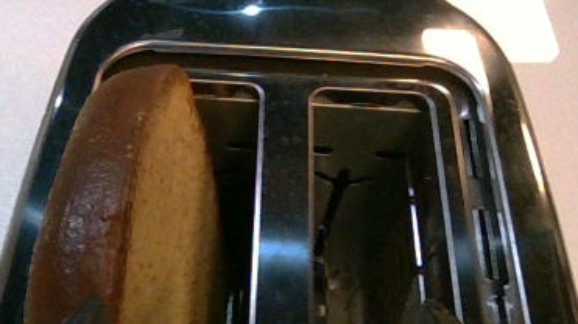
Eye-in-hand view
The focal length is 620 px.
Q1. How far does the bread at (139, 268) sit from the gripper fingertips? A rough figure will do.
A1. 3 cm, roughly.

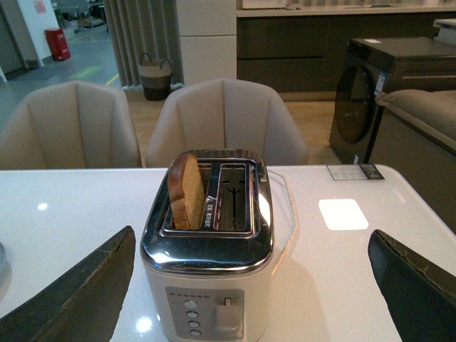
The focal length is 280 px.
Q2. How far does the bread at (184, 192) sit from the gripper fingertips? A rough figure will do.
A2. 25 cm, roughly.

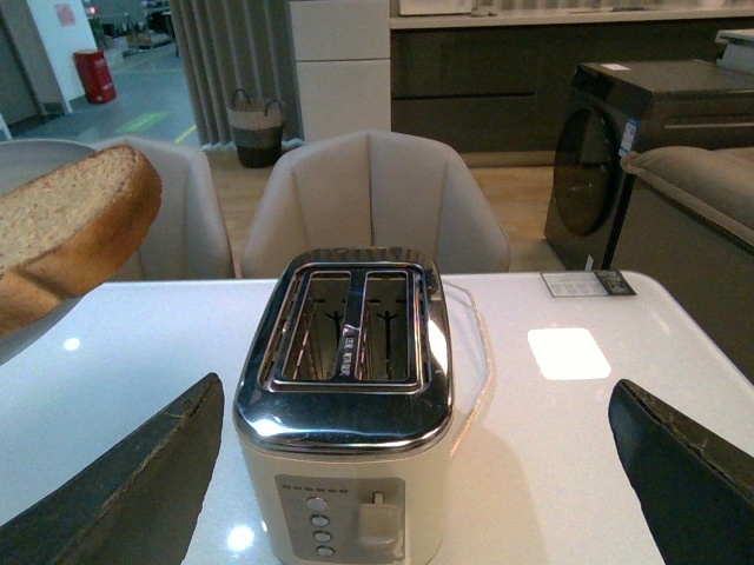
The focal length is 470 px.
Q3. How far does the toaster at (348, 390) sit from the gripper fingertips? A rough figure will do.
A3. 22 cm, roughly.

